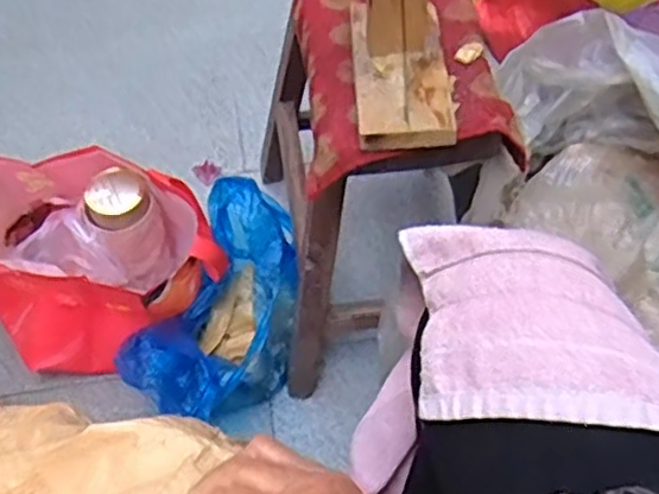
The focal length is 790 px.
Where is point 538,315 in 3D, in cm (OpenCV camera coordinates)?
(12.8, 4.2, 48.8)

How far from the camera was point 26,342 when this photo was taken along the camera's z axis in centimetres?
93.6

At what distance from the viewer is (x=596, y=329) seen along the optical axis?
0.483m

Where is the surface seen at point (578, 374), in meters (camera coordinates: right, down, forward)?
(0.145, 0.074, 0.466)

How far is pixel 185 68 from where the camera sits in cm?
128.3

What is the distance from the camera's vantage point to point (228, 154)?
1168 millimetres

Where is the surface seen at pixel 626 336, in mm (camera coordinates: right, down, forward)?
(180, 54, 486)

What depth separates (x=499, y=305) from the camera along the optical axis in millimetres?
499

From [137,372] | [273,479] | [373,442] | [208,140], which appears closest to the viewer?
[273,479]

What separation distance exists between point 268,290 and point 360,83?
29.9 cm

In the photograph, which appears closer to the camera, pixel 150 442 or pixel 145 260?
pixel 150 442

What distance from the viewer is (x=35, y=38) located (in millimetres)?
1341

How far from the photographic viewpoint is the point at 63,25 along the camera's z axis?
4.473 feet

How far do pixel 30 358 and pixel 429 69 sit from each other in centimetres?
60.6

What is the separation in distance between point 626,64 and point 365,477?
431 mm

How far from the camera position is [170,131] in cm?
118.8

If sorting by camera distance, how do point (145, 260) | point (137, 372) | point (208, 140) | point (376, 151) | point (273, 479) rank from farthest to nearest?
point (208, 140) > point (145, 260) > point (137, 372) > point (376, 151) > point (273, 479)

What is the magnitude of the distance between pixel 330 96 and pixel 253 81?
655 mm

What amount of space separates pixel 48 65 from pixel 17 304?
49.1 cm

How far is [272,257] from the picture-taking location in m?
0.841

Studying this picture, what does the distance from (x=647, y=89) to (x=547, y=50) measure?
3.90 inches

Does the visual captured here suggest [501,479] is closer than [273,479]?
No

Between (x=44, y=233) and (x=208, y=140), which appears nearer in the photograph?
(x=44, y=233)
